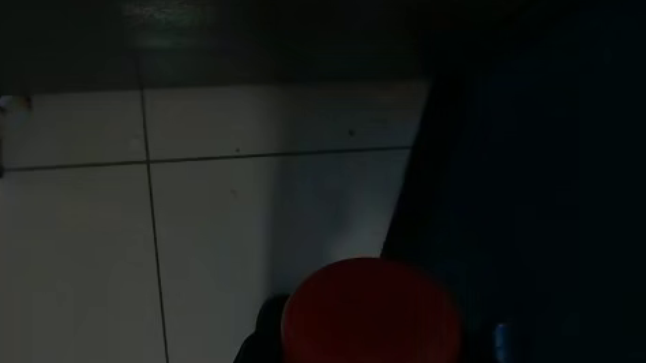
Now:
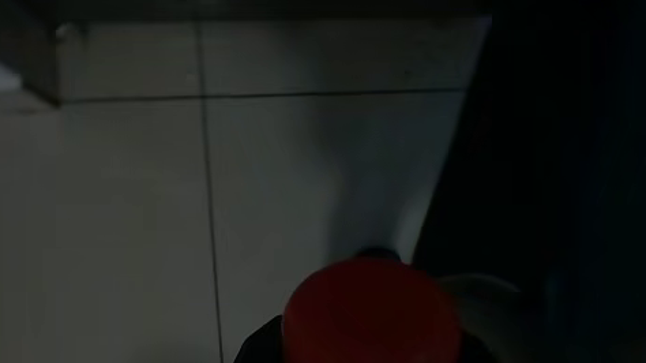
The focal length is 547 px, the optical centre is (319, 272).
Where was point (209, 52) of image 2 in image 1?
[152, 118]
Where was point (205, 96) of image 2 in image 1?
[149, 160]
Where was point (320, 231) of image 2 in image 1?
[269, 291]
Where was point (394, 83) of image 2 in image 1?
[338, 143]
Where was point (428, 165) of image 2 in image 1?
[375, 223]
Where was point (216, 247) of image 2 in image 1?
[164, 310]
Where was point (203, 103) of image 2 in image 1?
[148, 167]
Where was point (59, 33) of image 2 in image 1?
[1, 103]
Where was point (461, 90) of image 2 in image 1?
[405, 148]
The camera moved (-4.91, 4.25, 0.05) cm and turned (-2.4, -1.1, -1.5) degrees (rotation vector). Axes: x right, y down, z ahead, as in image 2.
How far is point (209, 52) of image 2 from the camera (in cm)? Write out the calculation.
In image 1: (152, 118)
Lens distortion: small
With the camera's turn undone = (152, 118) rotated by (2.4, 1.1, 1.5) degrees = (166, 90)
Shift in x = 166 − 209 = -43 px
Pixels from centre = 166 − 319 = -153 px
Depth = (focal length × move right − pixels from centre × move ahead) ÷ shift = (547 × (-4.91) − (-153) × 0.05) ÷ (-43) = (-2685.77 − (-7.65)) ÷ (-43) = -2678.12 ÷ (-43) = 62.3 cm
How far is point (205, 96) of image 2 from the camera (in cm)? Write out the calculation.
In image 1: (149, 160)
Lens distortion: small
With the camera's turn undone = (149, 160) rotated by (2.4, 1.1, 1.5) degrees = (162, 132)
Shift in x = 162 − 205 = -43 px
Pixels from centre = 162 − 319 = -157 px
Depth = (focal length × move right − pixels from centre × move ahead) ÷ shift = (547 × (-4.91) − (-157) × 0.05) ÷ (-43) = (-2685.77 − (-7.85)) ÷ (-43) = -2677.92 ÷ (-43) = 62.3 cm
